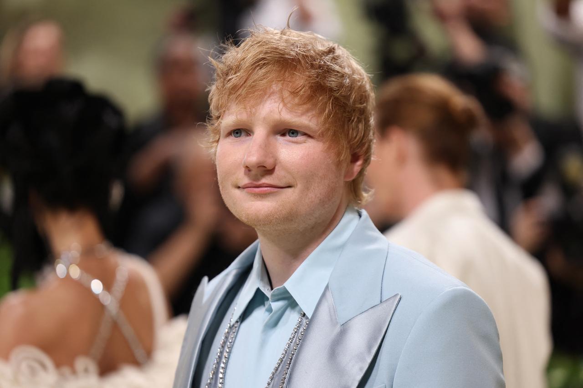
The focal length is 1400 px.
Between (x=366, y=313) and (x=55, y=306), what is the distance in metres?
2.02

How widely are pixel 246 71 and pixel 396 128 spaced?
2.47 m

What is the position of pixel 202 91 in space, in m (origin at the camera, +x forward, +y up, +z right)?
(9.48, 0.69, -0.60)

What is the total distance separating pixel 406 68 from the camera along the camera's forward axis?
10.4 meters

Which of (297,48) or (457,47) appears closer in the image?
(297,48)

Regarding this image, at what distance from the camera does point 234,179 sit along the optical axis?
2463 millimetres

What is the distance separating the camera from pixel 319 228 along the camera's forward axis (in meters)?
2.53

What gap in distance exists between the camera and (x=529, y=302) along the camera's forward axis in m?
4.76

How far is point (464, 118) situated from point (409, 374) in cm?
287

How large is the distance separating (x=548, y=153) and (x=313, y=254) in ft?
27.2

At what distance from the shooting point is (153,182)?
9.30 meters

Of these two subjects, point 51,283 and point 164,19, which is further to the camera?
point 164,19

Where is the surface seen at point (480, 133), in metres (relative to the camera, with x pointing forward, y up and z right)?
(9.91, 0.43, 1.33)

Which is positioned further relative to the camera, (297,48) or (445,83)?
(445,83)

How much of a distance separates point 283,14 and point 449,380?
303 inches

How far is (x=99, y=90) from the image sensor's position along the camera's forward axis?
9344 millimetres

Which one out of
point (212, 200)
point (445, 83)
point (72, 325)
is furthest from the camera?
point (212, 200)

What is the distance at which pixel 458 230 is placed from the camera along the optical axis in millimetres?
4551

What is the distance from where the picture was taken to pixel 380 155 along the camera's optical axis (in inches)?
196

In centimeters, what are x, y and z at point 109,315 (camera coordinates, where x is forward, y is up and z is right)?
(436, -38, -56)

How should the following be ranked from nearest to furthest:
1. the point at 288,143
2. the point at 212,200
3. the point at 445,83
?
1. the point at 288,143
2. the point at 445,83
3. the point at 212,200

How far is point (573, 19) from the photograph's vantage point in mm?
10023

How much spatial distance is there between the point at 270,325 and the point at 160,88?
7180 mm
